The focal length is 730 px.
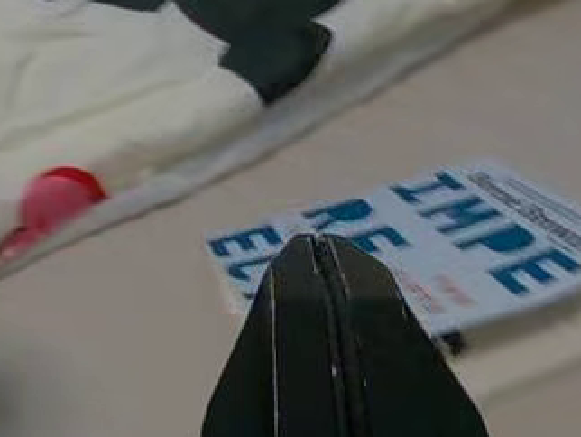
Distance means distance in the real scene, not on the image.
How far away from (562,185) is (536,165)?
2.0 centimetres

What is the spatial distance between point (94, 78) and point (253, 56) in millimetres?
99

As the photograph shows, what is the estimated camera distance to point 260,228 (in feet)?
1.47

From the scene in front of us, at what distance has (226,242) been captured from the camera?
1.430 ft

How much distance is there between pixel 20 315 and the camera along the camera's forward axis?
1.341 ft

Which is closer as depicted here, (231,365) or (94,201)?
(231,365)

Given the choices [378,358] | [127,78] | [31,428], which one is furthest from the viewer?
[127,78]

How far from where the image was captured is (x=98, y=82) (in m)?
0.44

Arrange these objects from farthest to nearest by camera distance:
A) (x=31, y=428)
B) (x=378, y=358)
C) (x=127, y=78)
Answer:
(x=127, y=78)
(x=31, y=428)
(x=378, y=358)

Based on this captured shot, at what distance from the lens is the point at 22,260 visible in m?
0.42

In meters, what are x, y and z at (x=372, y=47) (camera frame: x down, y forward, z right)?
(-0.113, 0.493, 0.054)

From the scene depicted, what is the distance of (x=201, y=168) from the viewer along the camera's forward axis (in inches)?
18.04

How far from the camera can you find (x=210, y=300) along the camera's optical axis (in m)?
0.42

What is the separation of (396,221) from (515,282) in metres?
0.09

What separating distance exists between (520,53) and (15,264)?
0.38 m

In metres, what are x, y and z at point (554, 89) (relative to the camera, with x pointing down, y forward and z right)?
(-0.091, 0.532, 0.187)

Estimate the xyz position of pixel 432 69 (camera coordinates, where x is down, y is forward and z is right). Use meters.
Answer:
(-0.107, 0.539, 0.102)

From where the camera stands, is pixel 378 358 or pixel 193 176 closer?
pixel 378 358

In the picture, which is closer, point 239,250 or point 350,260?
point 350,260

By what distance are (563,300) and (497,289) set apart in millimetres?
79

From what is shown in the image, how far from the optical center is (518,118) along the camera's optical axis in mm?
516

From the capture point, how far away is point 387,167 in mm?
486
